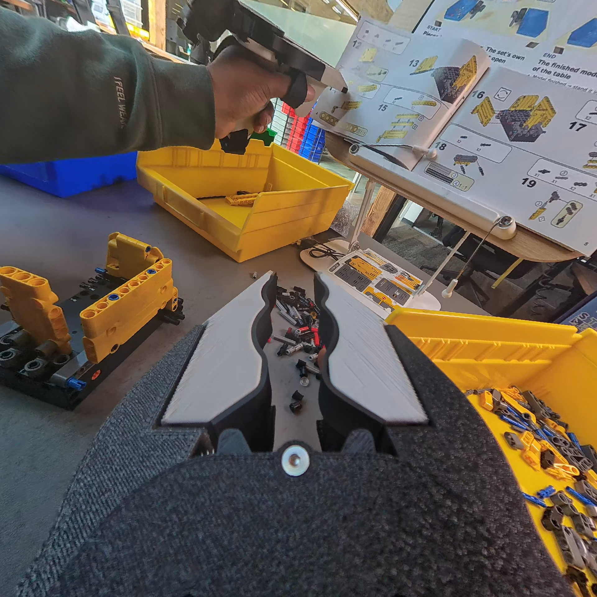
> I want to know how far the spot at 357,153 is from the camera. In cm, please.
around 31.5 centimetres
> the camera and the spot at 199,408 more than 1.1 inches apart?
yes
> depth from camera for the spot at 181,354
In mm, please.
around 81 millimetres
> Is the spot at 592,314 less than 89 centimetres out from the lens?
yes
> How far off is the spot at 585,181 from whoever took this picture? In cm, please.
around 23.0 centimetres
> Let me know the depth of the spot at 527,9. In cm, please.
around 26.1 centimetres
